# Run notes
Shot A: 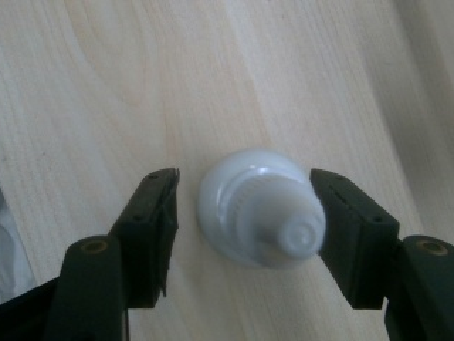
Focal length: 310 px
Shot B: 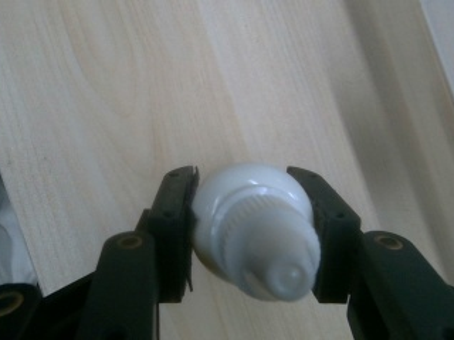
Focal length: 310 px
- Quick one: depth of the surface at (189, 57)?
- The camera is 0.142 meters from the surface at (189, 57).
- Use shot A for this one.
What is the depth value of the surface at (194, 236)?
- About 0.127 meters.
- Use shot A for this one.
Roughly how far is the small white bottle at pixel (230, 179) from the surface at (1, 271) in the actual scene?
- Estimated: 0.193 meters.
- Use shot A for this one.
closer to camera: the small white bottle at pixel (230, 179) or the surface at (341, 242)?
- The surface at (341, 242).
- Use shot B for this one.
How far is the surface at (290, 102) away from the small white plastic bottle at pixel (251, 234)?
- They're about 0.096 meters apart.
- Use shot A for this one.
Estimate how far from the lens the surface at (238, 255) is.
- 0.119 meters.
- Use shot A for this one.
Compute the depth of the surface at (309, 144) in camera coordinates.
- The camera is 0.129 meters from the surface at (309, 144).
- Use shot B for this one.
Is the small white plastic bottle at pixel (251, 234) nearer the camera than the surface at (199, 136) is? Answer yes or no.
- Yes
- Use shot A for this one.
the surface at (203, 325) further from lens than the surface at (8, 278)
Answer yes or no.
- No
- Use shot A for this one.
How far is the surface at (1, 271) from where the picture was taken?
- Estimated at 0.204 meters.
